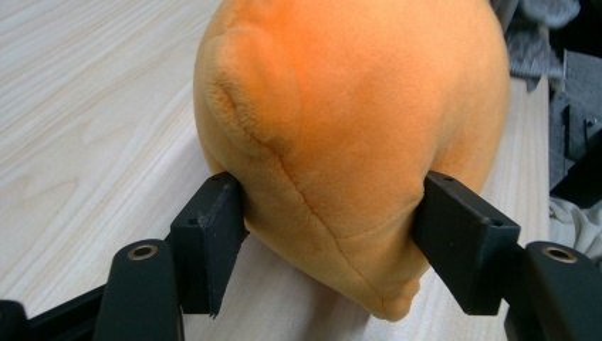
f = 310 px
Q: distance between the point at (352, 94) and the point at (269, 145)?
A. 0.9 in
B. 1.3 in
A
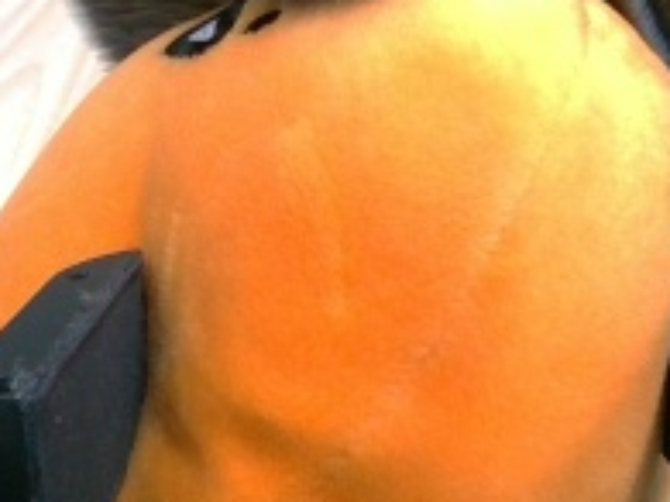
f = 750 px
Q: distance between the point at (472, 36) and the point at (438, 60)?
0.2 in
